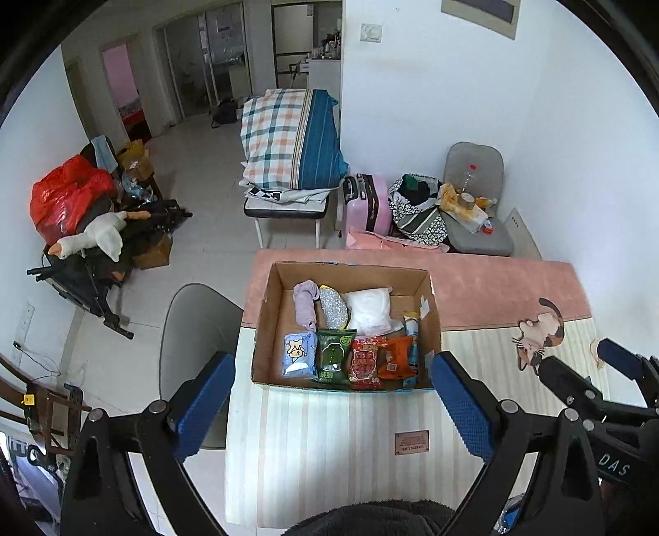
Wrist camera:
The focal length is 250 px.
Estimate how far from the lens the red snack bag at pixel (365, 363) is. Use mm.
477 millimeters
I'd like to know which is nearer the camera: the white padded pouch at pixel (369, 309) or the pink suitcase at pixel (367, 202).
the white padded pouch
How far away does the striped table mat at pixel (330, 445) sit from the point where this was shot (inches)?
16.6 inches
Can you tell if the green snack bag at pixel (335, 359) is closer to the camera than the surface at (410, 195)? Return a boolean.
true
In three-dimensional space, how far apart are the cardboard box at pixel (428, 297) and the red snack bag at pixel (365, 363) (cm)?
19.0 centimeters
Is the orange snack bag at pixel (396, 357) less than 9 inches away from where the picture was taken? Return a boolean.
false
